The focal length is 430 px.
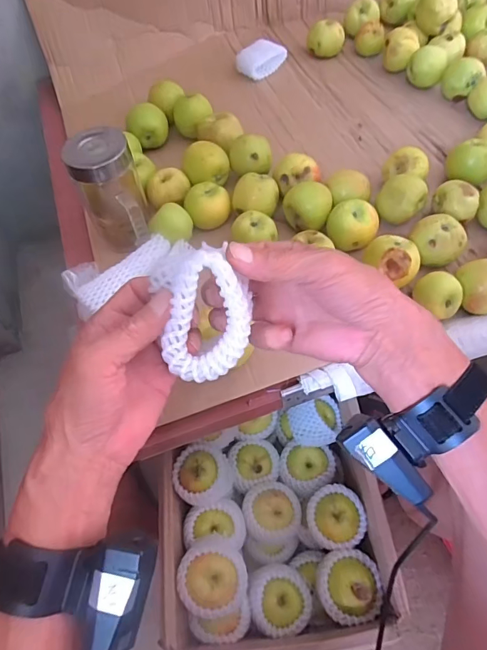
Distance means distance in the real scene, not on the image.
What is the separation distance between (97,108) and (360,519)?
792 millimetres

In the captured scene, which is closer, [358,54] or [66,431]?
[66,431]

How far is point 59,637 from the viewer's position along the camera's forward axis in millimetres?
251

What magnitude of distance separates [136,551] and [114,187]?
0.399 metres

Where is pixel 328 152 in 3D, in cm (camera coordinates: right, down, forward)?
(13.0, -26.4, 65.1)

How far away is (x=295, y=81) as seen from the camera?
0.753 metres

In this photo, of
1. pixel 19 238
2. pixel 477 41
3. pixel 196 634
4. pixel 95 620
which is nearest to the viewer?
pixel 95 620

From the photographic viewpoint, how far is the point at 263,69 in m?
0.741

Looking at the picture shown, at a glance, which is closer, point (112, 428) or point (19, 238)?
point (112, 428)

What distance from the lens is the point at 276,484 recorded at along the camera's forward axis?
0.612 m

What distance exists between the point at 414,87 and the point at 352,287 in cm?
62.0

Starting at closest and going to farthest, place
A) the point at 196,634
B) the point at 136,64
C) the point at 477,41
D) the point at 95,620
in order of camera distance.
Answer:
the point at 95,620 < the point at 196,634 < the point at 477,41 < the point at 136,64

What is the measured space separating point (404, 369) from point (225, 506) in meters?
0.380

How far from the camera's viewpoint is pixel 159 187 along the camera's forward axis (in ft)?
1.841

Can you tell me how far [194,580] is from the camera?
499 mm

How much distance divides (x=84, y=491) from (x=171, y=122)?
0.588 metres

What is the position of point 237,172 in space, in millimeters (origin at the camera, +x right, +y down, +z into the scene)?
(-8, -211, 589)

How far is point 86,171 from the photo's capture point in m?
0.472

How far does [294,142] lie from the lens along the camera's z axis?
660 millimetres

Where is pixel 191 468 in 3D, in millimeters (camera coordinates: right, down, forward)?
(-69, 188, 559)

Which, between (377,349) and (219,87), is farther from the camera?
(219,87)

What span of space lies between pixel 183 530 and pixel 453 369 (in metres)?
0.434

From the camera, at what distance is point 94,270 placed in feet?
1.782
